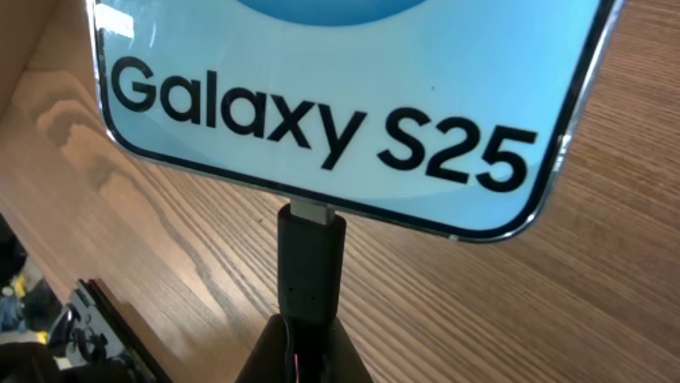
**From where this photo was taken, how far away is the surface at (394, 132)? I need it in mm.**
Depth: 61 mm.

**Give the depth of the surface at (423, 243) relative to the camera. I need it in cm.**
The camera is 33.7 cm from the surface at (423, 243).

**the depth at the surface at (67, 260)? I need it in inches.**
Somewhere near 20.6 in.

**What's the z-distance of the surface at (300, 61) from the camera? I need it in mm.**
Approximately 60 mm.

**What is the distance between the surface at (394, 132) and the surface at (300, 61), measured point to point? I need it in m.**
0.016 m

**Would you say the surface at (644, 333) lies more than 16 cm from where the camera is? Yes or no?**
Yes

